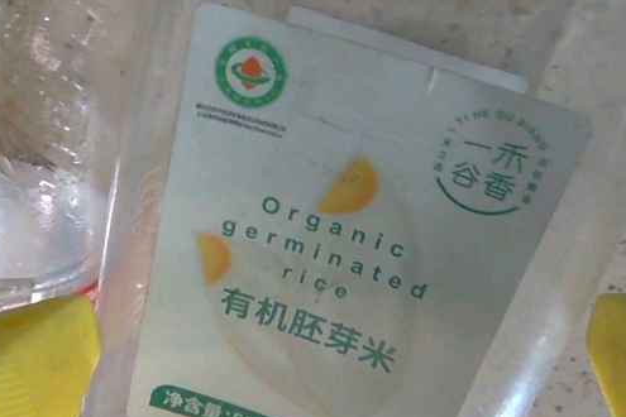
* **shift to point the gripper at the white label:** right 0.3 cm, then up 2.6 cm
